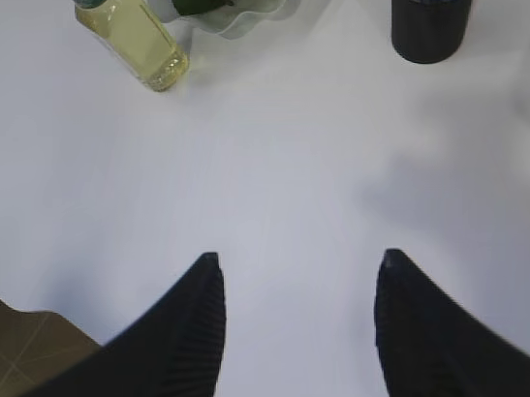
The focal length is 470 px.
hmm, the pen holder at x=428, y=32... left of my hand or right? Answer: right
How far forward must the end effector still travel before its fingertips draw even with the pen holder at x=428, y=32? [cm] Digits only. Answer: 37.7
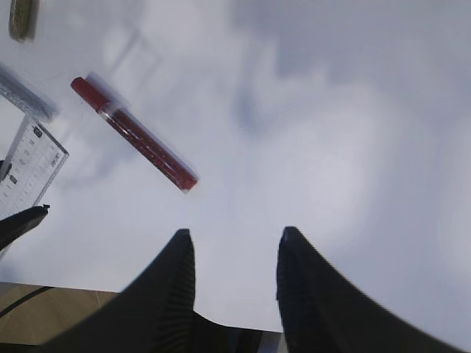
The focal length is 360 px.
hmm, the red pen at x=115, y=115... left of my hand or right? Answer: left
How far forward must the end effector still travel before its fingertips draw even with the red pen at x=115, y=115? [cm] Digits only. Answer: 18.7
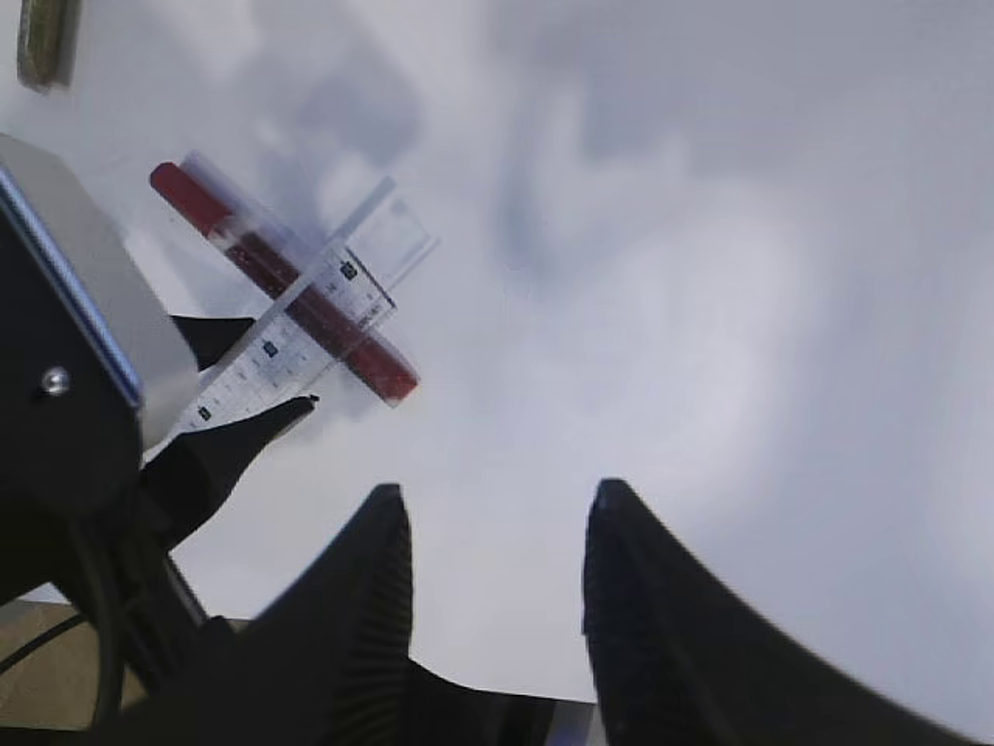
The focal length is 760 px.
hmm, the red pen at x=375, y=361... left of my hand or right? Answer: left
How far forward must the end effector still travel before its fingertips draw even with the red pen at x=375, y=361? [cm] Digits only. Answer: 16.1
